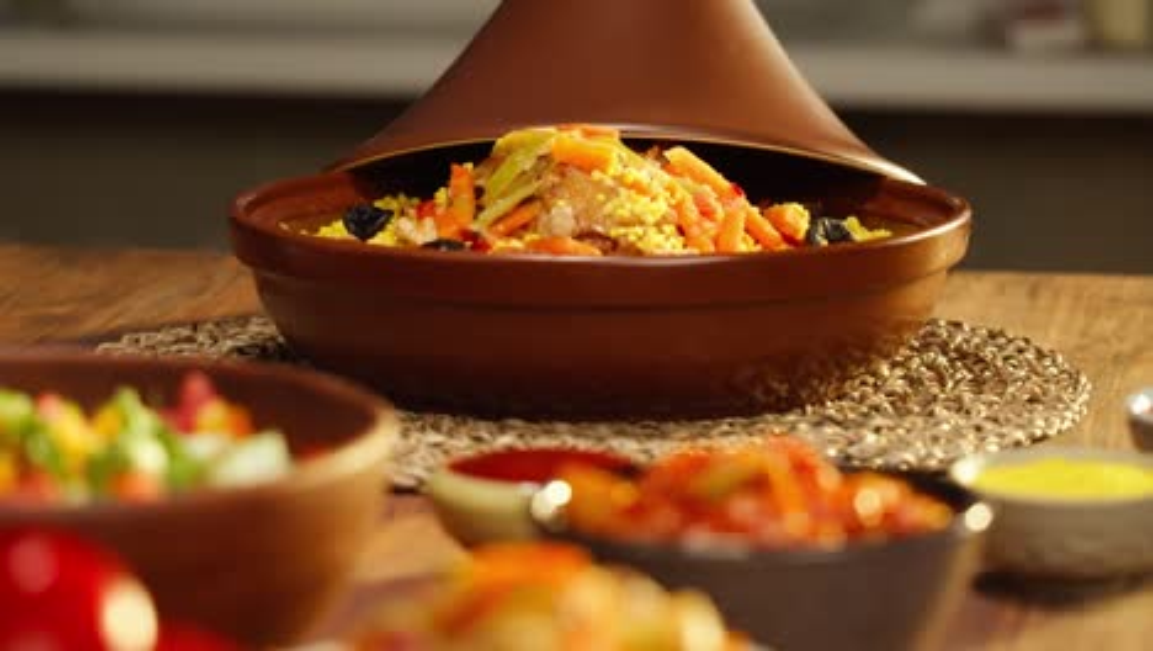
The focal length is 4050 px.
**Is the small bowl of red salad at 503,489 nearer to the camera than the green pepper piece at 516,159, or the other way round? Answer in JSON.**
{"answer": "small bowl of red salad"}

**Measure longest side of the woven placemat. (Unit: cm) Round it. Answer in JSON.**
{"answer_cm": 38}

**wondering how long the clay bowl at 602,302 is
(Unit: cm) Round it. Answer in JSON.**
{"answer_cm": 26}

